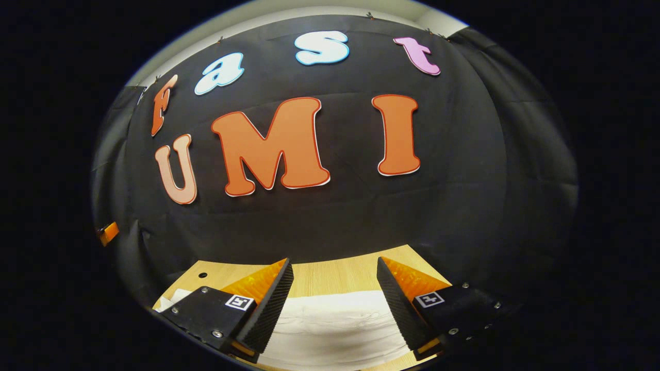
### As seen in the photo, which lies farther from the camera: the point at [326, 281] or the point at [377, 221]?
point at [377, 221]

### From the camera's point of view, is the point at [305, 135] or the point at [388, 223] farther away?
point at [388, 223]

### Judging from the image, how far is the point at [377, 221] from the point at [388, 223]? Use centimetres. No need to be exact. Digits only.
5

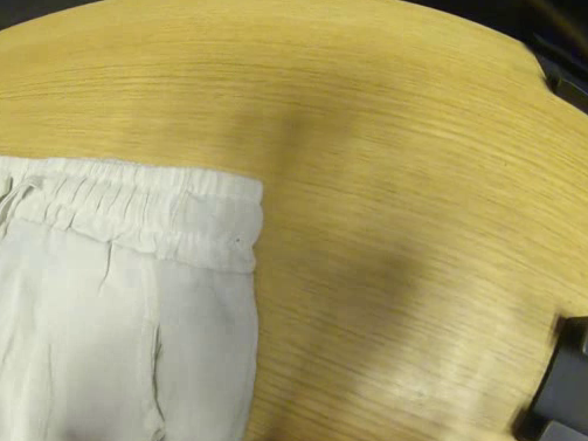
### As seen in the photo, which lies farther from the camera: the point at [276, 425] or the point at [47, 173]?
point at [47, 173]

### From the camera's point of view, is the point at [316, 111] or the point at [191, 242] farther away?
point at [316, 111]

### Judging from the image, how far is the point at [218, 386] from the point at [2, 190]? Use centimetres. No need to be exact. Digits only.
19

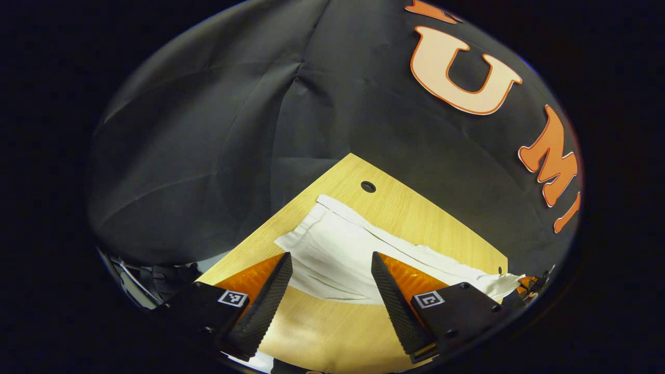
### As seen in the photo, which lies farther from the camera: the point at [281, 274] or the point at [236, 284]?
point at [281, 274]

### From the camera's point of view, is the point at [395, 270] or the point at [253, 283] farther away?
point at [395, 270]

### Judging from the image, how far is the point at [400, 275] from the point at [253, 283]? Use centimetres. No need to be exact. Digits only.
10

